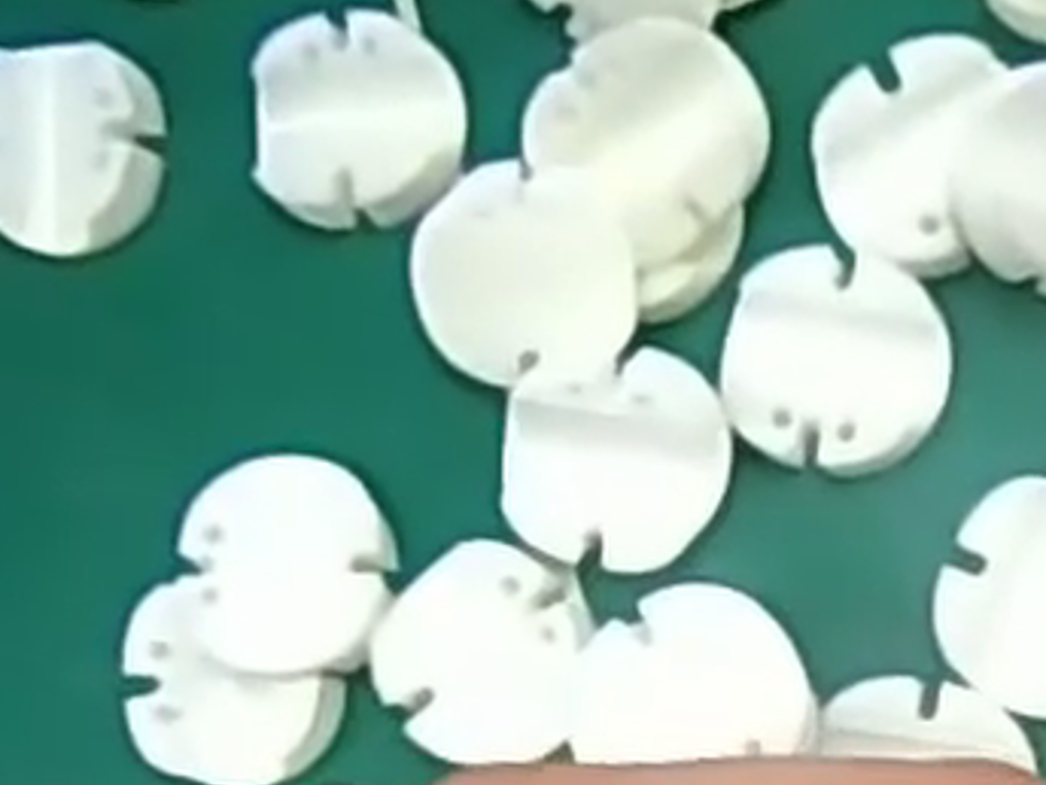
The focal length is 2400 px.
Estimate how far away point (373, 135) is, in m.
0.305
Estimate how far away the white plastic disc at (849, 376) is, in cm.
28.9
